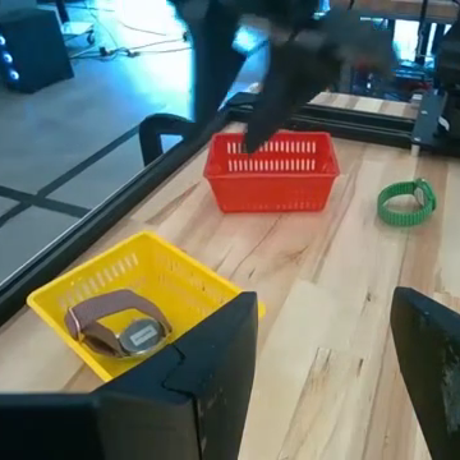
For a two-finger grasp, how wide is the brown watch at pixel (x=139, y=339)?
6.6 centimetres
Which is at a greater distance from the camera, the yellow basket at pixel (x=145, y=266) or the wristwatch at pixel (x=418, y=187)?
the wristwatch
